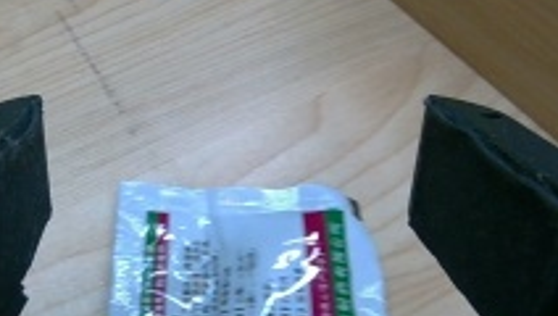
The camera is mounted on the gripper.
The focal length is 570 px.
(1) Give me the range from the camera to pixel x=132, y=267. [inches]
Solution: approx. 7 in
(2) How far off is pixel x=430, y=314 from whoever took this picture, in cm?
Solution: approx. 18 cm
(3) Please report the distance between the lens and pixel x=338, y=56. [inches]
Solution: approx. 9 in
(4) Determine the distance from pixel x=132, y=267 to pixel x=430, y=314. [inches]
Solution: approx. 4 in
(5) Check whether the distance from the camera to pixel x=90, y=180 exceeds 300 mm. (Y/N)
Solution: N
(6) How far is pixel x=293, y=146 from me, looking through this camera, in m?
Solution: approx. 0.21 m
